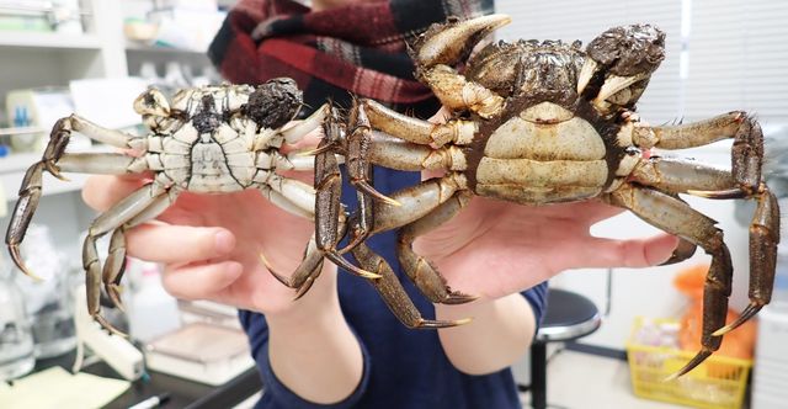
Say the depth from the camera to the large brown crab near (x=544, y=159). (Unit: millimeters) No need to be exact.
317
